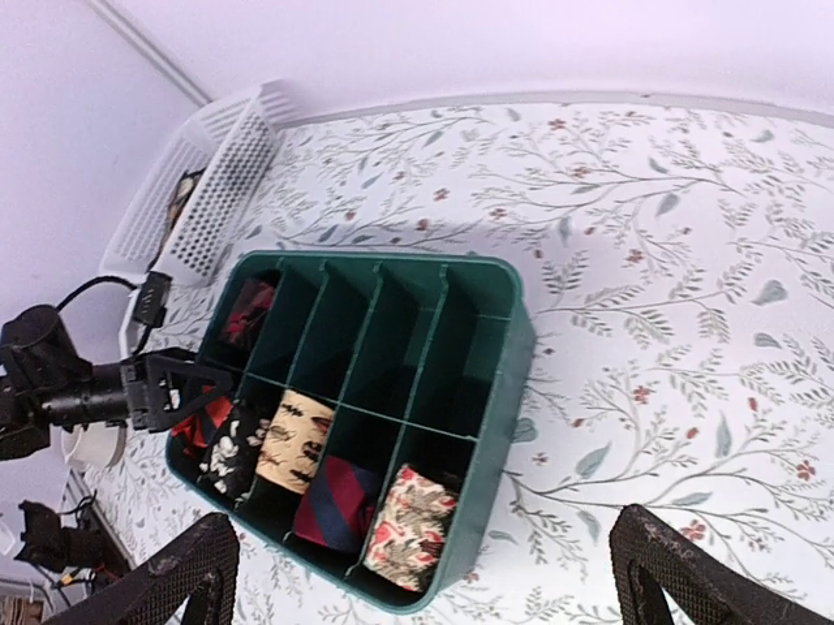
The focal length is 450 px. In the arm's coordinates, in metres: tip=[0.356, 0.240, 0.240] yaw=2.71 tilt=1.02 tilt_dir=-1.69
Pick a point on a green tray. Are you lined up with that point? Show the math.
Green tray: pixel (407, 315)
Spot straight below the gripper: (574, 525)
Offset right in the picture ≈ -0.116 m
Offset up in the picture ≈ 0.185 m
Picture right, in the arm's axes = (cos(yaw), sin(yaw)) = (cos(2.71), sin(2.71)) = (-0.908, 0.418)
Picture up, in the arm's axes = (-sin(yaw), cos(yaw)) = (-0.418, -0.908)
Move = offset right × picture right + offset up × picture up = -0.116 × (-0.908, 0.418) + 0.185 × (-0.418, -0.908) = (0.028, -0.216) m
Target = tip + move = (0.356, 0.240) + (0.028, -0.216) = (0.384, 0.024) m
Length of the move = √(0.028² + (-0.216)²) = 0.218 m
Lined up (within 0.02 m)? 0.218 ≥ 0.02, so no
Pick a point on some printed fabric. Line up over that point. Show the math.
Printed fabric: pixel (415, 514)
Spot straight below the gripper: (574, 525)
Offset right in the picture ≈ -0.081 m
Offset up in the picture ≈ 0.013 m
Picture right, in the arm's axes = (cos(yaw), sin(yaw)) = (cos(2.71), sin(2.71)) = (-0.908, 0.418)
Picture up, in the arm's axes = (-sin(yaw), cos(yaw)) = (-0.418, -0.908)
Move = offset right × picture right + offset up × picture up = -0.081 × (-0.908, 0.418) + 0.013 × (-0.418, -0.908) = (0.068, -0.046) m
Target = tip + move = (0.356, 0.240) + (0.068, -0.046) = (0.424, 0.194) m
Length of the move = √(0.068² + (-0.046)²) = 0.082 m
Already lined up (within 0.02 m)? 0.082 ≥ 0.02, so no
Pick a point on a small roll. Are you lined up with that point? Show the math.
Small roll: pixel (296, 435)
Spot straight below the gripper: (574, 525)
Offset right in the picture ≈ -0.180 m
Offset up in the picture ≈ 0.073 m
Picture right, in the arm's axes = (cos(yaw), sin(yaw)) = (cos(2.71), sin(2.71)) = (-0.908, 0.418)
Picture up, in the arm's axes = (-sin(yaw), cos(yaw)) = (-0.418, -0.908)
Move = offset right × picture right + offset up × picture up = -0.180 × (-0.908, 0.418) + 0.073 × (-0.418, -0.908) = (0.133, -0.142) m
Target = tip + move = (0.356, 0.240) + (0.133, -0.142) = (0.489, 0.098) m
Length of the move = √(0.133² + (-0.142)²) = 0.195 m
Lined up (within 0.02 m)? 0.195 ≥ 0.02, so no
